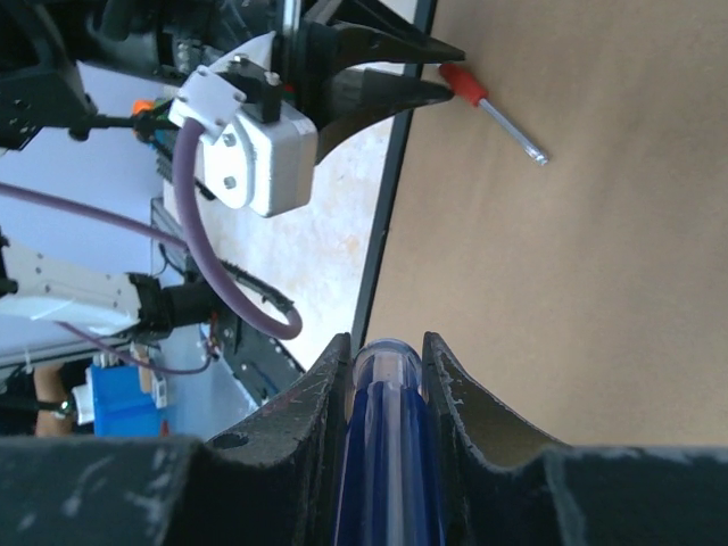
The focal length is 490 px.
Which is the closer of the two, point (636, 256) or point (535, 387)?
point (636, 256)

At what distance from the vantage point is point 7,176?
814 millimetres

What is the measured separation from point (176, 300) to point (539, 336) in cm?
55.8

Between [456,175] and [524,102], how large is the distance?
6.7cm

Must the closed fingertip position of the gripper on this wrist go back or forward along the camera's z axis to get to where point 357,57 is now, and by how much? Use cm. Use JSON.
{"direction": "forward", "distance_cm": 10.0}

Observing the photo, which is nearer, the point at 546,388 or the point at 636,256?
the point at 636,256

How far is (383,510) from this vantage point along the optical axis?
0.09m

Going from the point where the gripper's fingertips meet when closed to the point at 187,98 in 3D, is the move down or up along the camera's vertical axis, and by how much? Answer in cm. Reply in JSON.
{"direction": "up", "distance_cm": 9.0}

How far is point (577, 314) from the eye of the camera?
0.896ft

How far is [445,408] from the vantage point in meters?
0.09

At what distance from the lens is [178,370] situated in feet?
3.07

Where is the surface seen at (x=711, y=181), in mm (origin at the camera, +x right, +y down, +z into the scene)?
(159, -42, 211)

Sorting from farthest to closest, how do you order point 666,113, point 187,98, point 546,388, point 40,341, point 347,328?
point 40,341
point 347,328
point 546,388
point 666,113
point 187,98

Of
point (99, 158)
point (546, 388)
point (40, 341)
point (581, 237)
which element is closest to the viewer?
point (581, 237)

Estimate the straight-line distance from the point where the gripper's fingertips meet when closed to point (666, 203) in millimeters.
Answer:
169

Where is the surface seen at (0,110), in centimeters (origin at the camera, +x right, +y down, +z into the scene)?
(-17.9, -8.0, 25.6)

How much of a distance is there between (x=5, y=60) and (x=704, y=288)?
34.2 centimetres

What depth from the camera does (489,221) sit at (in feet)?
1.03

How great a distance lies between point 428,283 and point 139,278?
18.07 inches

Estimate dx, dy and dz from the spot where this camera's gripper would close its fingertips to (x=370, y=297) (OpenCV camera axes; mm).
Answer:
(-2, 0, 277)

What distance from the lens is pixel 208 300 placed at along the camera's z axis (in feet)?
2.43

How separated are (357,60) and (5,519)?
0.823 feet

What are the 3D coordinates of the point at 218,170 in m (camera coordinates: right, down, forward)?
(-0.061, -0.043, 0.213)

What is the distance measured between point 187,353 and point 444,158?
709 mm

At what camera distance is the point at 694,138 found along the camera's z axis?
0.21 metres

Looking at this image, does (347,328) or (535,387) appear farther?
(347,328)

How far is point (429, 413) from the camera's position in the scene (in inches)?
4.28
